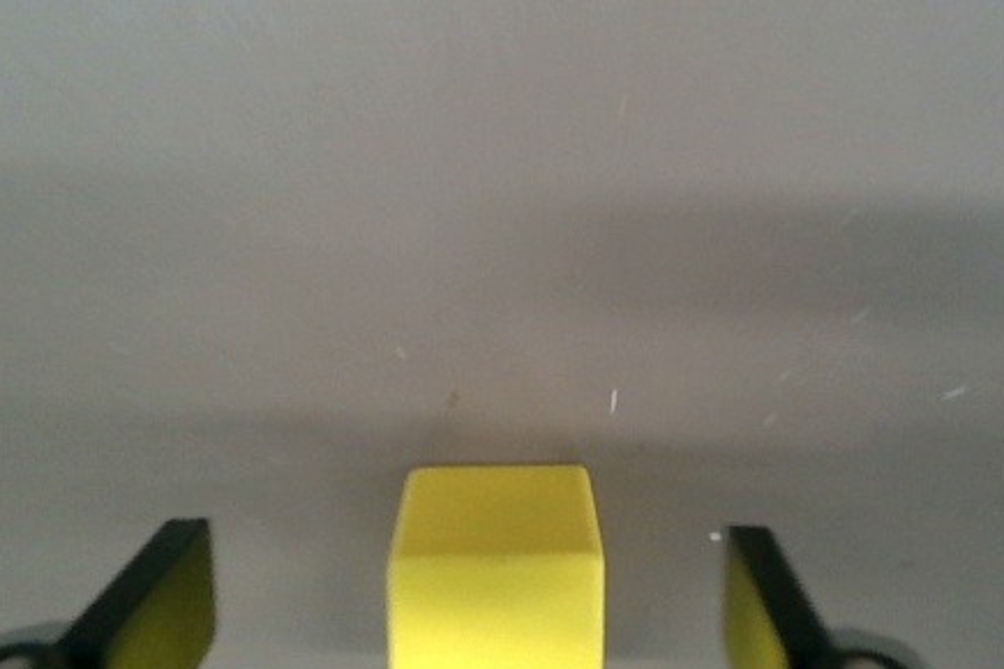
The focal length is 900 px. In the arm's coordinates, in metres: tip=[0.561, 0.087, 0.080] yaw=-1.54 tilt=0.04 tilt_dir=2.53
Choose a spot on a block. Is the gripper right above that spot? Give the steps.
Block: at (497, 603)
Spot straight below the gripper: (500, 402)
Offset right in the picture ≈ 0.001 m
Offset up in the picture ≈ -0.029 m
Picture right, in the arm's axes = (cos(yaw), sin(yaw)) = (cos(-1.54), sin(-1.54)) = (0.031, -1.000)
Picture up, in the arm's axes = (-sin(yaw), cos(yaw)) = (1.000, 0.031)
Move = offset right * picture right + offset up * picture up = 0.001 * (0.031, -1.000) + (-0.029) * (1.000, 0.031) = (-0.029, -0.002) m
Goal = tip + move = (0.561, 0.087) + (-0.029, -0.002) = (0.532, 0.085) m
Distance to move = sqrt((-0.029)^2 + (-0.002)^2) = 0.029 m
Lined up (within 0.02 m)? 0.029 >= 0.02, so no
